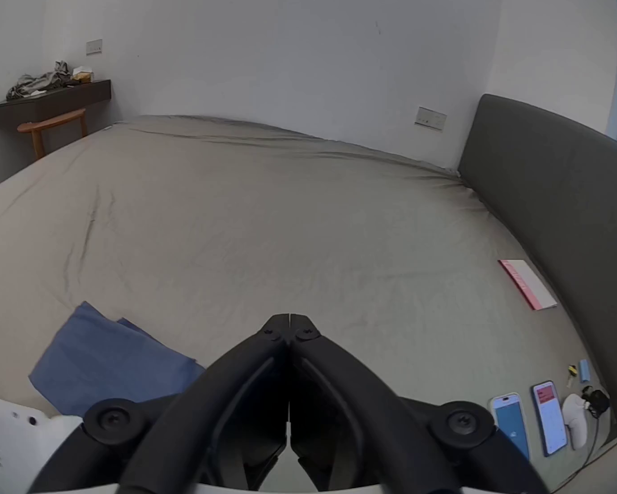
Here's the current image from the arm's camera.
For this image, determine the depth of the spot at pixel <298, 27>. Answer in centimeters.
I'd say 91.7 cm.

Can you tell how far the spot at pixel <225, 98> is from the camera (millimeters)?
I'd estimate 1165 mm.

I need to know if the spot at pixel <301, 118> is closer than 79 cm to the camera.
No.

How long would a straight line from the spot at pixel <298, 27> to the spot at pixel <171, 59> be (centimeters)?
Looks like 74.7 cm.

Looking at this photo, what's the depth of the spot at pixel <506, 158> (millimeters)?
853 mm, roughly.

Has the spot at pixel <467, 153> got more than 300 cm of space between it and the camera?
No.

